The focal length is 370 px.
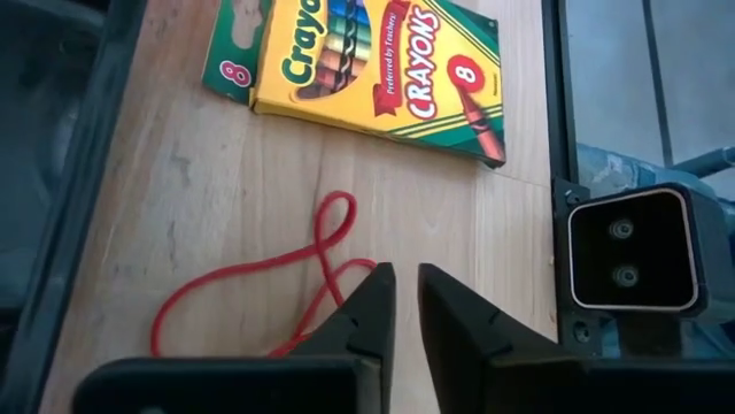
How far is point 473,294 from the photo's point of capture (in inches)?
3.26

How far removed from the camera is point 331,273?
12.3cm

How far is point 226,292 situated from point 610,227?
0.469 feet

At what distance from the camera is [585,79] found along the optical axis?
1700 mm

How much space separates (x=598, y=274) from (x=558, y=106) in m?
0.090

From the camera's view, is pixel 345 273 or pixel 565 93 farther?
pixel 565 93

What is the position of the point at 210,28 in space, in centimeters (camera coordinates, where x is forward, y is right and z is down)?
(12.5, -5.4, -6.2)

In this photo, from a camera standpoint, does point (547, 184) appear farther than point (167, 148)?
Yes

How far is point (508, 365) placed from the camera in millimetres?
54

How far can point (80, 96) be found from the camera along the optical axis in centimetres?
10.4

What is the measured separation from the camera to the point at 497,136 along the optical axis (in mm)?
149

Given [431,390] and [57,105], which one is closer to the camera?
[57,105]

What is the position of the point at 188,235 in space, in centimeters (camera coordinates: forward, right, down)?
(10.9, -5.3, 0.7)

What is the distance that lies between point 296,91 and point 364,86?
0.082ft

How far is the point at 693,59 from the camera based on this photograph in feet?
6.958

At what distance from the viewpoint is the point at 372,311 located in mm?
75

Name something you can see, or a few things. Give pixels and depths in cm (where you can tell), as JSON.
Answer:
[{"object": "yellow-and-green crayon box", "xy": [368, 58], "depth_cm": 13.6}, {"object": "red rubber band", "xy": [253, 267]}]
